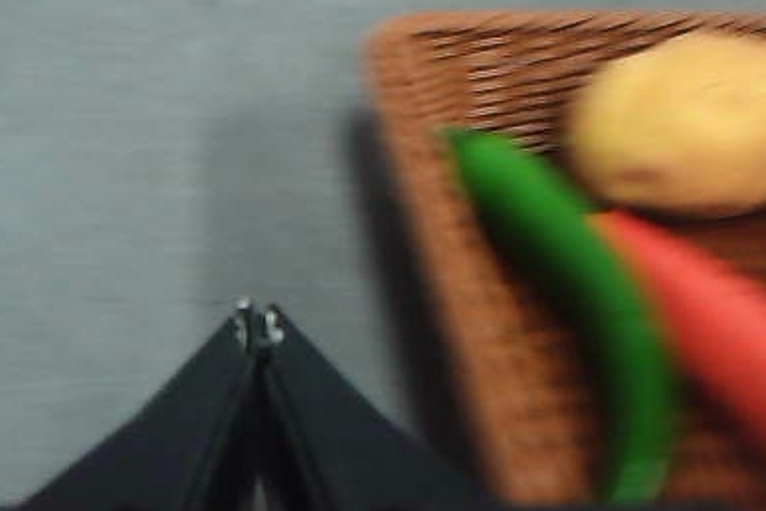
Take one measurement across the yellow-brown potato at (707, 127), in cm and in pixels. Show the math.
Real span ≈ 6.6 cm
Opposite edges: (700, 215), (715, 32)
Span in pixels = √((715 - 700)² + (215 - 32)²) = 184 px
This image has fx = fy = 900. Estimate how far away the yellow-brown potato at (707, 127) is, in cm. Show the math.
Distance from the camera = focal length · real span / span in pixels = 900 · 6.6 / 184 = 32.3 cm
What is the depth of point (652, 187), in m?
0.308
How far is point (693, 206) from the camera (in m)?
0.310
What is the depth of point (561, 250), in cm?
27.5
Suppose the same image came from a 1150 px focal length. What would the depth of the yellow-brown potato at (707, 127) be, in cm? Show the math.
Distance from the camera = focal length · real span / span in pixels = 1150 · 6.6 / 184 = 41.2 cm
